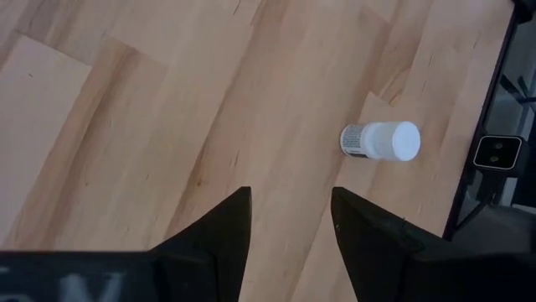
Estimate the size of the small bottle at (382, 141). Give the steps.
True size ≈ 7.2 cm
Endpoints: (340, 141), (420, 141)
Size in the image = 420 - 340 = 80 px
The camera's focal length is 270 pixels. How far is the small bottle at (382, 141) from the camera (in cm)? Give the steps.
Distance = focal length * true size / size in the image = 270 * 7.2 / 80 = 24.3 cm
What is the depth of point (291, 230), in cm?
26.3
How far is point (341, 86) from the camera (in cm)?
27.7
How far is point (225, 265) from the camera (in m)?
0.067
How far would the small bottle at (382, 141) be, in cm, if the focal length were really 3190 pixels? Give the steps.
Distance = focal length * true size / size in the image = 3190 * 7.2 / 80 = 287.1 cm
